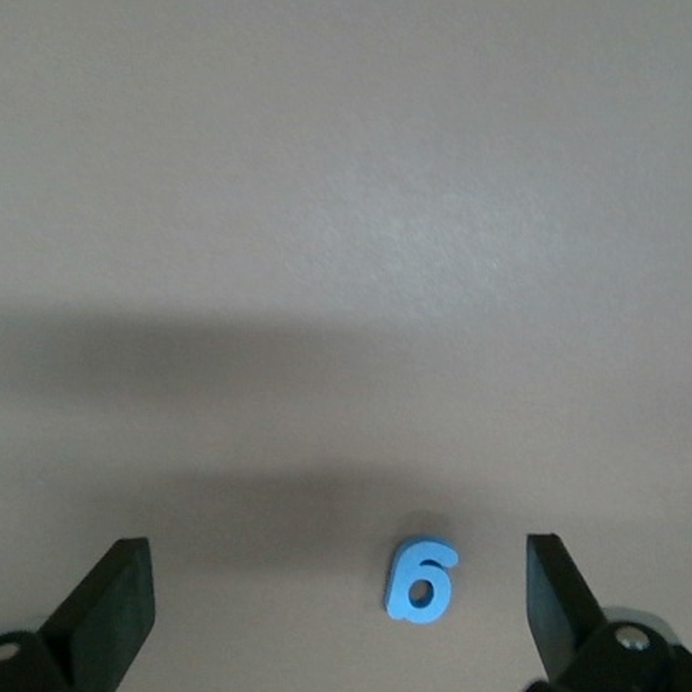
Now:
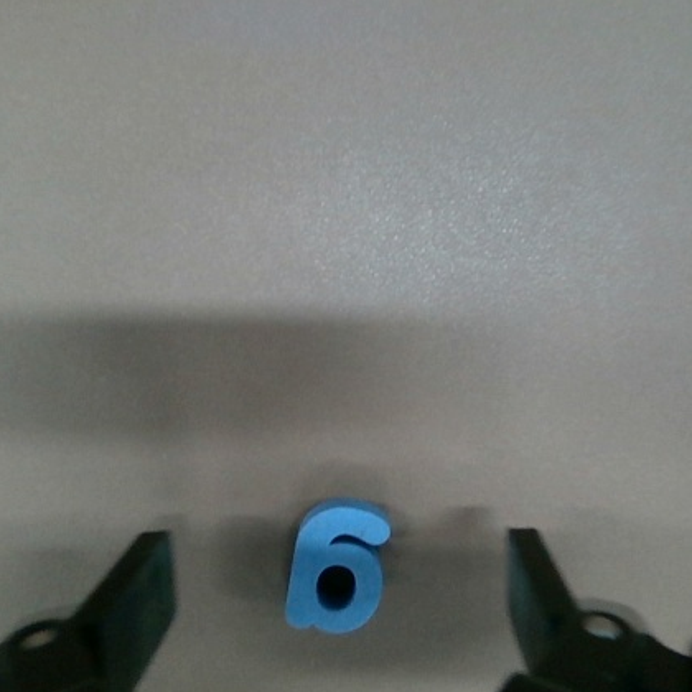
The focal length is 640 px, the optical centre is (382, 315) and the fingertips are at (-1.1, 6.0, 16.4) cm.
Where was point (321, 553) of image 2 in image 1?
[412, 571]
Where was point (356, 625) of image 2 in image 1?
[432, 618]
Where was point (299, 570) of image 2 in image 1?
[399, 581]
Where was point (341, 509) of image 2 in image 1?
[427, 543]
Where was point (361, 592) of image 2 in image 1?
[437, 596]
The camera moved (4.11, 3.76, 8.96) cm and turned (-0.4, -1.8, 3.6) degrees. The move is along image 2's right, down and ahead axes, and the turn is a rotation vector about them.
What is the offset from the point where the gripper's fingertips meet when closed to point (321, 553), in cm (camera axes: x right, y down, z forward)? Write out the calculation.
Match in image 1: (412, 571)
Lens distortion: small
Without the rotation = (412, 571) rotated by (0.4, 1.8, -3.6) degrees = (448, 563)
Parallax in x = 448 - 321 = 127 px
Pixels from centre = 448 - 382 = 66 px
Depth = (focal length * move right - pixels from centre * move ahead) / parallax = (640 * 4.11 - 66 * 8.96) / 127 = (2630.4 - 591.36) / 127 = 2039.04 / 127 = 16.1 cm
Right of the camera = (x - centre x) * depth / focal length = (321 - 382) * 16.1 / 640 = -1.5 cm
Down from the camera = (y - centre y) * depth / focal length = (553 - 315) * 16.1 / 640 = 6.0 cm
Offset = (right, down, depth) - fingertips = (-1.5, 6.0, 16.1) - (-1.1, 6.0, 16.4) = (-0.4, 0.0, -0.3) cm
Between the fingers? yes
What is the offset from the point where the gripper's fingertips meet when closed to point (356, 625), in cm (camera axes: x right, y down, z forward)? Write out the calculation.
Match in image 1: (432, 618)
Lens distortion: small
Without the rotation = (432, 618) rotated by (0.4, 1.8, -3.6) degrees = (471, 609)
Parallax in x = 471 - 356 = 115 px
Pixels from centre = 471 - 382 = 89 px
Depth = (focal length * move right - pixels from centre * move ahead) / parallax = (640 * 4.11 - 89 * 8.96) / 115 = (2630.4 - 797.44) / 115 = 1832.96 / 115 = 15.9 cm
Right of the camera = (x - centre x) * depth / focal length = (356 - 382) * 15.9 / 640 = -0.6 cm
Down from the camera = (y - centre y) * depth / focal length = (625 - 315) * 15.9 / 640 = 7.7 cm
Offset = (right, down, depth) - fingertips = (-0.6, 7.7, 15.9) - (-1.1, 6.0, 16.4) = (0.5, 1.7, -0.5) cm
Between the fingers? maybe
